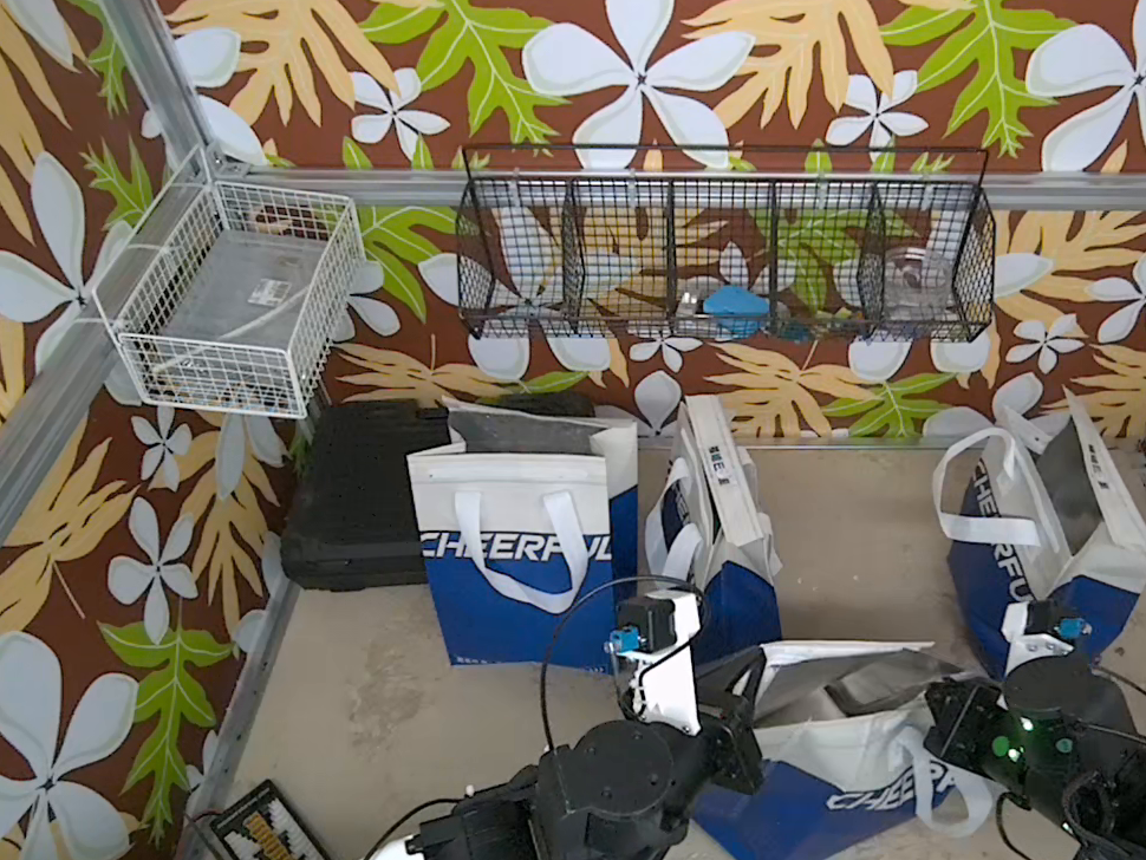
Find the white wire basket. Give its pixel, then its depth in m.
(233, 316), 0.858 m
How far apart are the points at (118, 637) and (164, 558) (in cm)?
10.8
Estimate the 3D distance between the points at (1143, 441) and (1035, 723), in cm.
87.9
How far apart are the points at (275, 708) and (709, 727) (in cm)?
66.1
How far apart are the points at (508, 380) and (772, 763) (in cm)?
69.7
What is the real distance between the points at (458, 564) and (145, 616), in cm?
30.9
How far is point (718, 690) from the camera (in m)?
0.58
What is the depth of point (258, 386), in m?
0.80
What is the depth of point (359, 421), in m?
1.19
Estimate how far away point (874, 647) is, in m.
0.66
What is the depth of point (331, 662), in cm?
103.1
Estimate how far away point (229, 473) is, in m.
1.01
